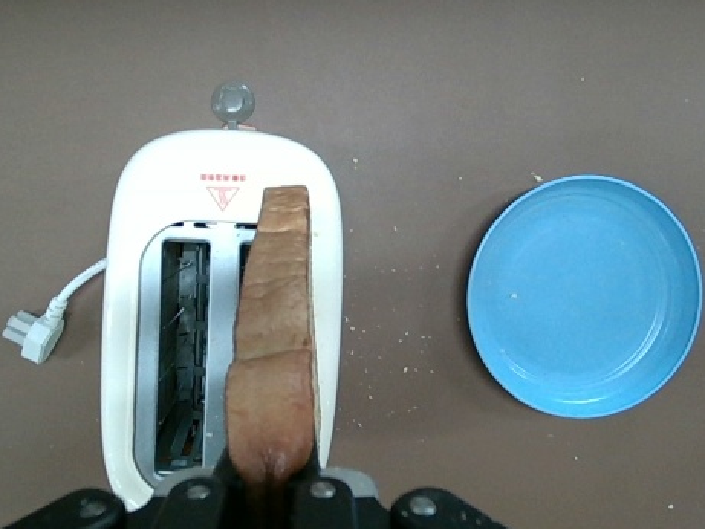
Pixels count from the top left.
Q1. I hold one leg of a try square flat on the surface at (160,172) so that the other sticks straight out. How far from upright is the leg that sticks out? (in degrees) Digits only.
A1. 9

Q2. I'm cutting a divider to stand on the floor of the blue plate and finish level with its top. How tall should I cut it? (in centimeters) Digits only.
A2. 1.9

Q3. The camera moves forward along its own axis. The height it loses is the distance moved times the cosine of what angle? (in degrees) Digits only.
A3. 10

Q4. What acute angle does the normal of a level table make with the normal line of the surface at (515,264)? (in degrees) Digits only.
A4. 6

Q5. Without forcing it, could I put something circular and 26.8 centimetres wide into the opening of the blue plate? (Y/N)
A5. N

